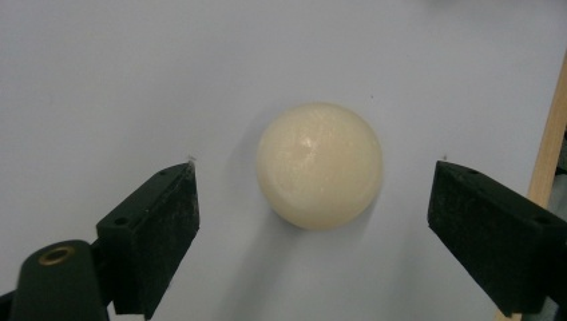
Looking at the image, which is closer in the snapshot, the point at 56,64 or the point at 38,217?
the point at 38,217

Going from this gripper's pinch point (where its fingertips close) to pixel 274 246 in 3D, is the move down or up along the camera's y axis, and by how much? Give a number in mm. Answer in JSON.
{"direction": "down", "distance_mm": 41}

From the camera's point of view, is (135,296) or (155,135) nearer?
(135,296)

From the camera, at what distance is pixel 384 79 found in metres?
0.196

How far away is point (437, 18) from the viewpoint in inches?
8.27

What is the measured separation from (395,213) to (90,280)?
0.151m

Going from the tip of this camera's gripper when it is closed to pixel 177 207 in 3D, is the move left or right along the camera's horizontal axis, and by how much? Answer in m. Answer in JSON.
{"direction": "left", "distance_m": 0.040}

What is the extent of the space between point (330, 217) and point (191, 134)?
4.13 inches

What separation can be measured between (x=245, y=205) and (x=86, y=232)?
96 millimetres

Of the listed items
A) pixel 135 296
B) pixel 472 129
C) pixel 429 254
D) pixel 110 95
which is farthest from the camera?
pixel 110 95

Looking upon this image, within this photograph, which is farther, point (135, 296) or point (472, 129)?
point (472, 129)

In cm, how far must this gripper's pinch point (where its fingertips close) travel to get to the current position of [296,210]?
3.6

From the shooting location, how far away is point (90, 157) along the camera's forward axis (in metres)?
0.188

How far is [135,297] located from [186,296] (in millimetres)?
102

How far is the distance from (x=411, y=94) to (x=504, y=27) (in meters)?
0.090

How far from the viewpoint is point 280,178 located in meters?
0.147

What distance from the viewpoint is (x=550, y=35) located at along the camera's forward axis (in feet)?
0.656

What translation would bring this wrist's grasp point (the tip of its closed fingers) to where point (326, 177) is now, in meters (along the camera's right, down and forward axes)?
(0.012, 0.001, 0.032)

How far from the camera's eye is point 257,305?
155 millimetres

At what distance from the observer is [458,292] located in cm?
15.2

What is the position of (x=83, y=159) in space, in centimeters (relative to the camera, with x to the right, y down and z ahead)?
(-13.0, -0.1, 18.7)

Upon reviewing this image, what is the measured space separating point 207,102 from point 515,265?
0.179m

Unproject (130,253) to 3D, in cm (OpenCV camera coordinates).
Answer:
(-3.4, 2.1, 6.4)

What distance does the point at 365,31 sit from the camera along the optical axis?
0.209m

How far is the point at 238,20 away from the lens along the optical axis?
219 millimetres

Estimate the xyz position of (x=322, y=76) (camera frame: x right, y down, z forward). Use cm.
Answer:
(2.7, -5.7, 19.9)

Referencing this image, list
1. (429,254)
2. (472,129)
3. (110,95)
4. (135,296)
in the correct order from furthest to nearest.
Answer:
(110,95) → (472,129) → (429,254) → (135,296)
